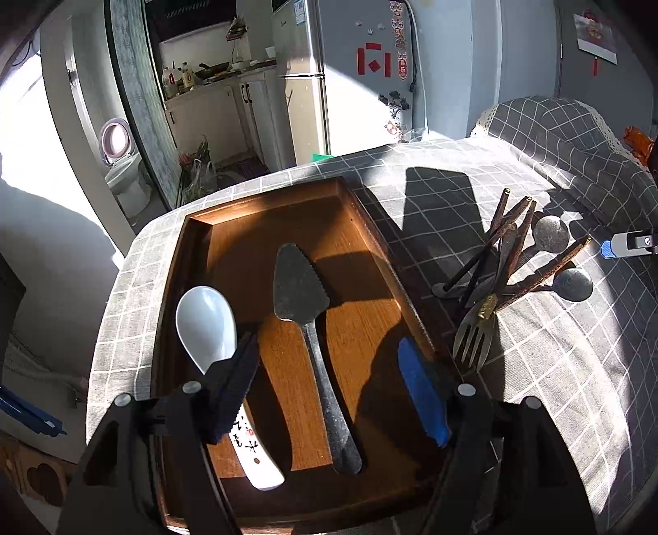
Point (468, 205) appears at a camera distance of 253mm.
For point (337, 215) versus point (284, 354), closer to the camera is point (284, 354).
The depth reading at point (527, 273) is 181mm.
